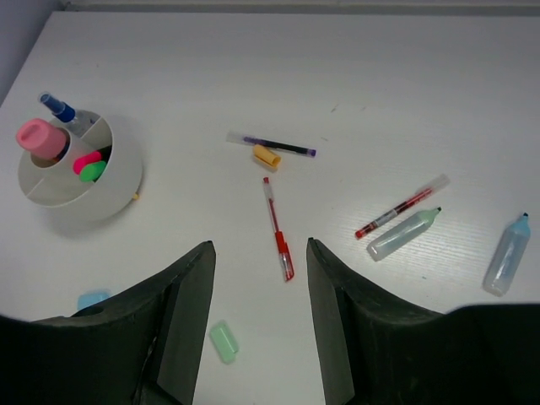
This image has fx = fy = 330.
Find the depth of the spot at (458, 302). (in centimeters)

38.1 cm from the camera.

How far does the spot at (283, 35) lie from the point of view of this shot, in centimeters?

Roughly 56.9 cm.

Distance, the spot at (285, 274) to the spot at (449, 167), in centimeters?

It comes to 25.7 cm.

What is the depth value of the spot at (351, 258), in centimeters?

Roughly 42.2 cm.

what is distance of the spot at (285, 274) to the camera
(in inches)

Looks like 16.9 in.

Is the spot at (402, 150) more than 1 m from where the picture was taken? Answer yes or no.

no

